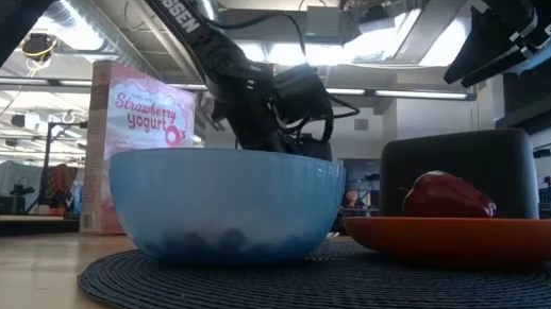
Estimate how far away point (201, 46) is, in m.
0.429
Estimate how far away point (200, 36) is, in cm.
43.7
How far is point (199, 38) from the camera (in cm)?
43.7
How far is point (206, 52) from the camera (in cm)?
42.5
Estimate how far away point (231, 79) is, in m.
0.426
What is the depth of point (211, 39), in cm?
43.2
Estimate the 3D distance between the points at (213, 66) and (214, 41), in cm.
3.0
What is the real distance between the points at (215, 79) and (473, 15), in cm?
29.1
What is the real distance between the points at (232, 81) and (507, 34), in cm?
29.9
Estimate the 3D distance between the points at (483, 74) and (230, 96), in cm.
32.4
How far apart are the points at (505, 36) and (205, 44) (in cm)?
32.9
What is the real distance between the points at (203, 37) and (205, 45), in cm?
1.5
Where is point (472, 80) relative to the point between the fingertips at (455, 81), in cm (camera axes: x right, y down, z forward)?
3.2, -0.8, 2.3
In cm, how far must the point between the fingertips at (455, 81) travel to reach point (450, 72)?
4.5
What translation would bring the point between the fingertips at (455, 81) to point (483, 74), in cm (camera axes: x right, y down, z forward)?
4.2, -1.3, 1.6
